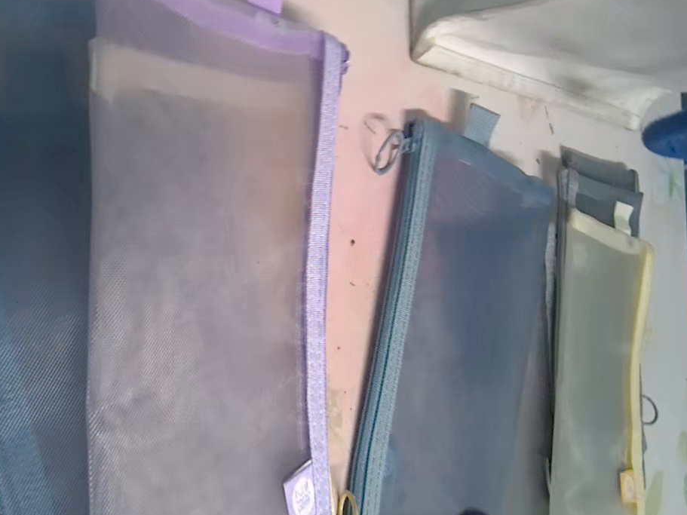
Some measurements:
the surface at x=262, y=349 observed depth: 21.8cm
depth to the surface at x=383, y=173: 29.3cm
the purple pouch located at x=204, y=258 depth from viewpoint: 19.8cm
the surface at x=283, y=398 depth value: 22.3cm
